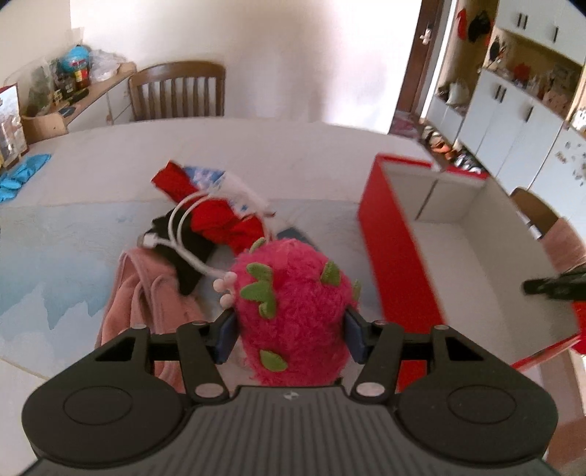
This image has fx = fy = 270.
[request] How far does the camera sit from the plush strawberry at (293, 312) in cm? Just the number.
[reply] 12.0
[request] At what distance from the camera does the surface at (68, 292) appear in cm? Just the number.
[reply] 26.1
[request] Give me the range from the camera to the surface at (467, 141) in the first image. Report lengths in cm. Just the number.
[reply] 200.0
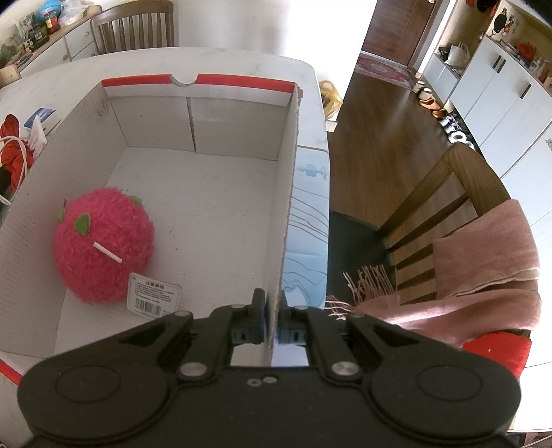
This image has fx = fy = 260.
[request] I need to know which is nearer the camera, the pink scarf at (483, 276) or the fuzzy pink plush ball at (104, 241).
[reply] fuzzy pink plush ball
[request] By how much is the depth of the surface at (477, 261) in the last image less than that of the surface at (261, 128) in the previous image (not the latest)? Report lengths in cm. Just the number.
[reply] 24.2
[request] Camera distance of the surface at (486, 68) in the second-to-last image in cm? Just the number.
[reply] 154.7
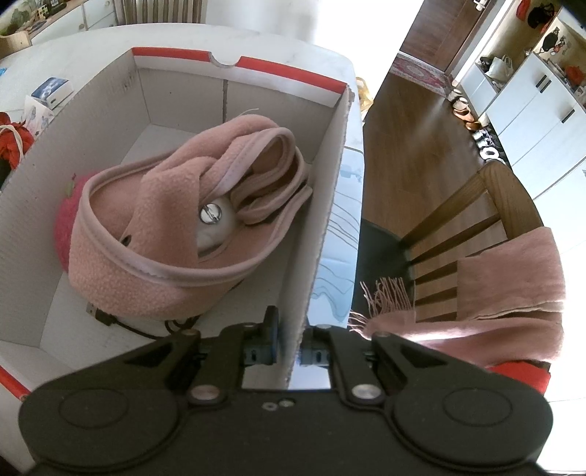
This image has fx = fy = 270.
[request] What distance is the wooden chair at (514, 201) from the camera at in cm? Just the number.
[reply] 33.8
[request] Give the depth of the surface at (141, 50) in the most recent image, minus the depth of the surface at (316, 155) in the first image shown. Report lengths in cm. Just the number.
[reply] -32.8
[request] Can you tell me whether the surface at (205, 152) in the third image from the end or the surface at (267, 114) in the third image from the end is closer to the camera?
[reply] surface at (205, 152) in the third image from the end
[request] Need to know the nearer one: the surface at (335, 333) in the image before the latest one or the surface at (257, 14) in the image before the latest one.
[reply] surface at (335, 333) in the image before the latest one
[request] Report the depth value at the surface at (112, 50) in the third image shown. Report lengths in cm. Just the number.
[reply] 32.6
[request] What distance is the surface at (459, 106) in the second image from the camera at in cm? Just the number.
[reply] 154.3
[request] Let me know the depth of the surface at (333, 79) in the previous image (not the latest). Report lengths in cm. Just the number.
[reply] 108.3
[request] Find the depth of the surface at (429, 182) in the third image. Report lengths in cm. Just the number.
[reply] 135.3
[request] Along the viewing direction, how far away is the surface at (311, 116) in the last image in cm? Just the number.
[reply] 22.0
